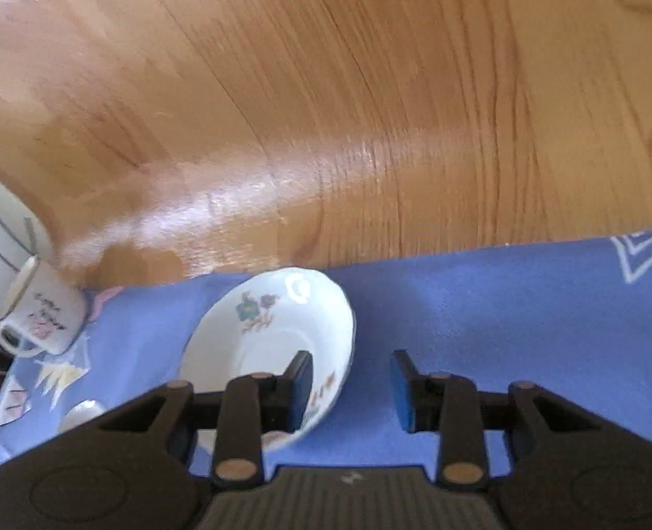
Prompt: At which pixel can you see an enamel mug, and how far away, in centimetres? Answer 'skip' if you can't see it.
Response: (45, 319), 33.1 cm

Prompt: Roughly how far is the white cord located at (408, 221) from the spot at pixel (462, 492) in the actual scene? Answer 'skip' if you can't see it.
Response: skip

